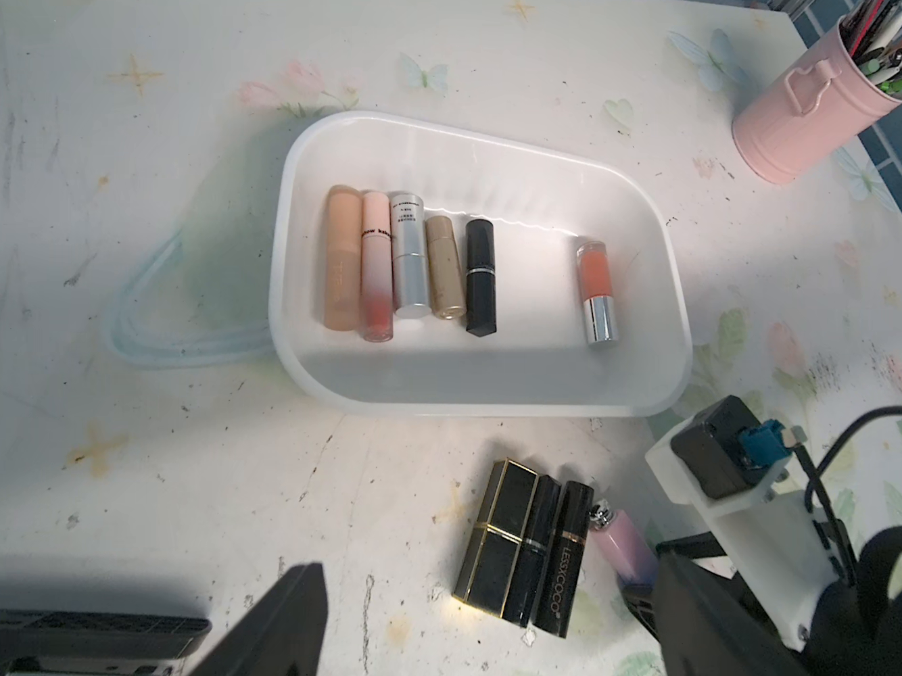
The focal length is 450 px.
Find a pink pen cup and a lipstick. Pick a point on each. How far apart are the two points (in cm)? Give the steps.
Pink pen cup: at (821, 103), depth: about 41.6 cm
Lipstick: at (578, 494), depth: about 28.5 cm
Gap across the image: about 37.9 cm
Depth gap = 41.6 - 28.5 = 13.1 cm
Total distance = sqrt(gap across the image^2 + depth gap^2) = sqrt(37.9^2 + 13.1^2) = 40.1 cm
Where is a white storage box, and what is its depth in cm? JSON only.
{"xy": [551, 199], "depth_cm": 33.8}
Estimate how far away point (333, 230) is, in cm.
28.4
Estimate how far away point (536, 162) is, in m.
0.31
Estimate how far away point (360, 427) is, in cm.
26.7
